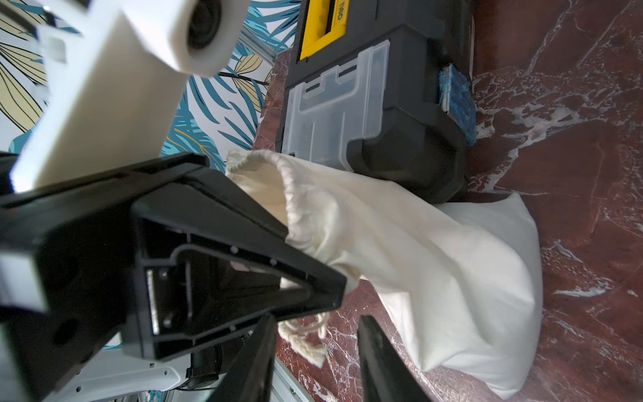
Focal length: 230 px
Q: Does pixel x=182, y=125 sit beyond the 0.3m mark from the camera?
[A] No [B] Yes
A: B
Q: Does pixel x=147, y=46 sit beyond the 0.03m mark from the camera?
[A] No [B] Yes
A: B
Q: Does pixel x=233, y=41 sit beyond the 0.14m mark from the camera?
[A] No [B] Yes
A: A
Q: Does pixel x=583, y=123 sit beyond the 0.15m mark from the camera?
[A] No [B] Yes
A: B
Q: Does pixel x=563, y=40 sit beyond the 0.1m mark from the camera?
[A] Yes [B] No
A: A
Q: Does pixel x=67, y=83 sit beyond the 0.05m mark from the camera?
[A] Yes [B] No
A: A
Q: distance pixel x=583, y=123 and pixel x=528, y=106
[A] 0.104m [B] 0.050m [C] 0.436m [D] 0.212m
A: B
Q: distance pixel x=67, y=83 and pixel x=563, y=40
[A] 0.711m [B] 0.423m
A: B
